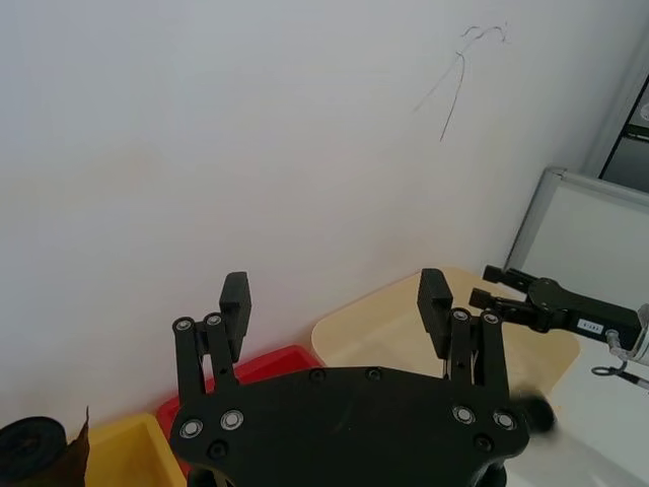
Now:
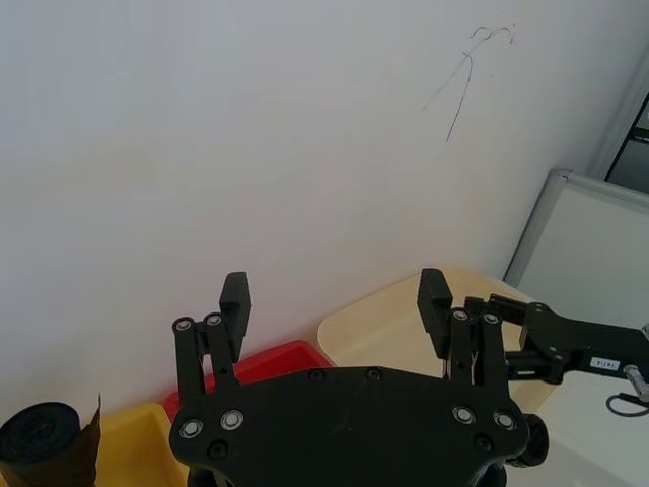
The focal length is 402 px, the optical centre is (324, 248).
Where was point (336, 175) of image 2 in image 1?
[328, 177]
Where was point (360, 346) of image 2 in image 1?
[356, 349]
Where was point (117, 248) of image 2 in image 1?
[104, 256]
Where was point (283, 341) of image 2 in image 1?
[278, 346]
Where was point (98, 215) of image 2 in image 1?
[84, 223]
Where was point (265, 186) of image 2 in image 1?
[256, 190]
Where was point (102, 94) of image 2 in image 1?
[85, 99]
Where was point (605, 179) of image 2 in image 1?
[600, 175]
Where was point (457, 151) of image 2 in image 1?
[451, 151]
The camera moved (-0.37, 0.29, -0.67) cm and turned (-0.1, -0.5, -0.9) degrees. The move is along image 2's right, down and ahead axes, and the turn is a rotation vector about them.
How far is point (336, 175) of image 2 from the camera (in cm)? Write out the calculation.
Same point in image 1: (328, 177)
Lens distortion: small
Without the rotation = (328, 177) rotated by (0.1, 0.5, 0.9) degrees = (333, 176)
Parallax in x = 333 - 336 = -3 px, too small to triangulate
Estimated depth ≈ 44.6 cm
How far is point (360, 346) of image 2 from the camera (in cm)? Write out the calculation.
Same point in image 1: (356, 349)
Lens distortion: small
Without the rotation = (356, 349) rotated by (0.1, 0.5, 0.9) degrees = (358, 349)
Parallax in y = 349 - 346 = 3 px, too small to triangulate
Estimated depth ≈ 59.4 cm
